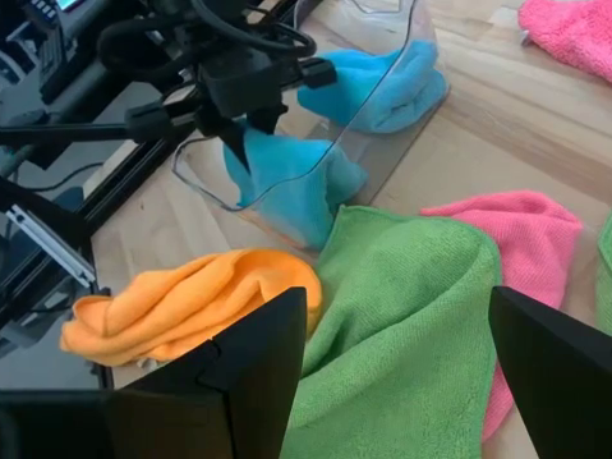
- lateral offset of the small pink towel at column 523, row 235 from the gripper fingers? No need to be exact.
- 9 centimetres to the right or so.
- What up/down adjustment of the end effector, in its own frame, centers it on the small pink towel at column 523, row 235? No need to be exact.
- The gripper should go 4 centimetres down.
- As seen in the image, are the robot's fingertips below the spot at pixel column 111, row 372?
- No.
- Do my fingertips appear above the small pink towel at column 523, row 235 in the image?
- No.
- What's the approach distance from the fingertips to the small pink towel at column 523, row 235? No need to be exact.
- 15 centimetres forward.
